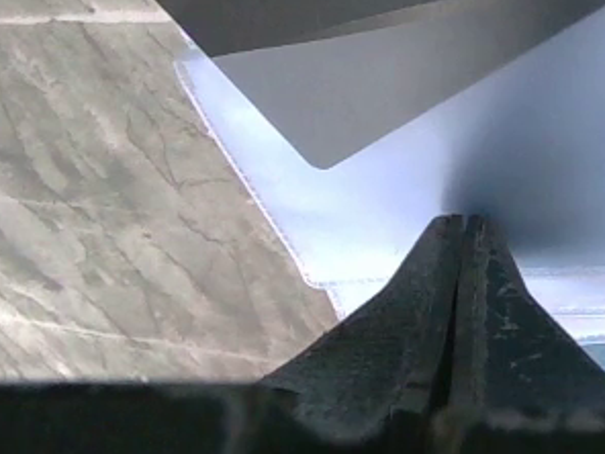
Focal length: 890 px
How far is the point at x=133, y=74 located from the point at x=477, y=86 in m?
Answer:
0.070
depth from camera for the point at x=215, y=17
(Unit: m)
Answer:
0.137
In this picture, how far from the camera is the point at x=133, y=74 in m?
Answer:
0.173
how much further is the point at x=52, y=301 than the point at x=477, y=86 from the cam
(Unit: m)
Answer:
0.089
